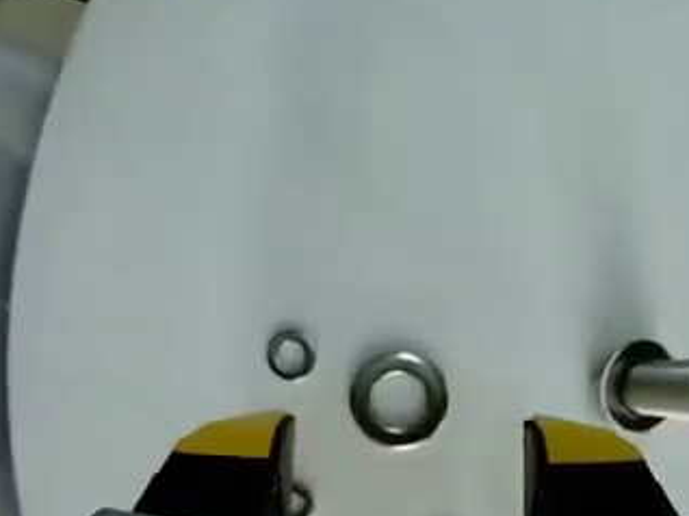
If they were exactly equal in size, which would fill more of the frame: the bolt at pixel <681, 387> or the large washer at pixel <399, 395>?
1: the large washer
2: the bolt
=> 2
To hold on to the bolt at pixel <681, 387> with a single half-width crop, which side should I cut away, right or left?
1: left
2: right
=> 1
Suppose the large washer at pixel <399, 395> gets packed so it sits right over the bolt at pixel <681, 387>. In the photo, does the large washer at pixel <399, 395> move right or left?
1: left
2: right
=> 2
